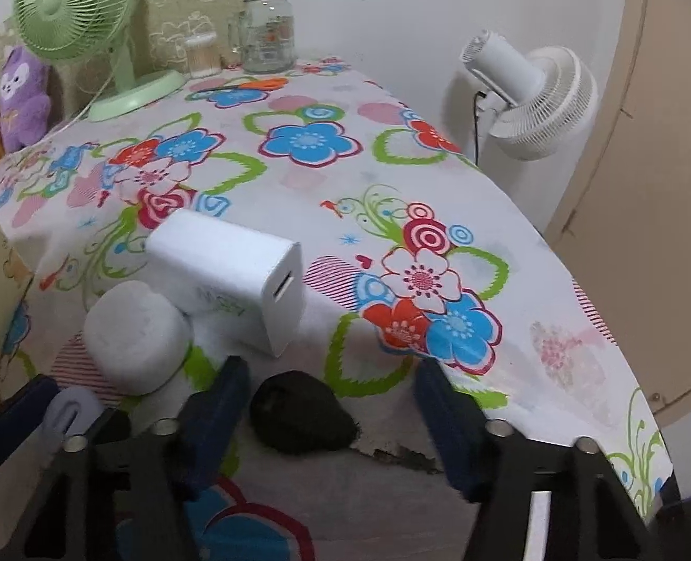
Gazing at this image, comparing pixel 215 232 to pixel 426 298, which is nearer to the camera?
pixel 215 232

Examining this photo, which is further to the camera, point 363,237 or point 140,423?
point 363,237

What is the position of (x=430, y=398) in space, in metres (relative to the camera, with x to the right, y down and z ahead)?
(0.028, 0.038, 0.097)

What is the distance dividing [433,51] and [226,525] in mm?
786

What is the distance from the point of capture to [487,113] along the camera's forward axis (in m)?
0.541

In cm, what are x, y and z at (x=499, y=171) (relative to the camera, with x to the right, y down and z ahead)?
(47.3, -33.3, 87.4)

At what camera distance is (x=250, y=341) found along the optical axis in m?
0.122

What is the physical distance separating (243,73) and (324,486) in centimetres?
53.0

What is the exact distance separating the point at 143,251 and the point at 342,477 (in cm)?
15.8

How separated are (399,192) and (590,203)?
107.8 centimetres

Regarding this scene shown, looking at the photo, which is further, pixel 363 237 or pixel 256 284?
pixel 363 237

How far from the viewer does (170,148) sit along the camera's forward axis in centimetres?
24.2

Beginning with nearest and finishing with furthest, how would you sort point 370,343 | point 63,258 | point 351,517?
point 351,517
point 370,343
point 63,258

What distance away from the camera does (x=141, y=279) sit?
14.9 centimetres

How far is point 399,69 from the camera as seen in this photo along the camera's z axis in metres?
0.578

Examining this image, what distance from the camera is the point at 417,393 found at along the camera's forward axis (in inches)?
4.36

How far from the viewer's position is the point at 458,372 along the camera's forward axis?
12.4cm

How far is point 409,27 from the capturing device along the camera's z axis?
50.4cm

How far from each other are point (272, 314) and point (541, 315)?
0.431 feet

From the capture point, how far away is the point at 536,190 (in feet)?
3.174

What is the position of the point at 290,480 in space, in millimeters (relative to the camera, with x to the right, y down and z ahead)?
(-18, 69, 96)

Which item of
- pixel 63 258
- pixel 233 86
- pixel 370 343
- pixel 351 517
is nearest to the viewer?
pixel 351 517

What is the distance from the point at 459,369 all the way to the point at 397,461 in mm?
46
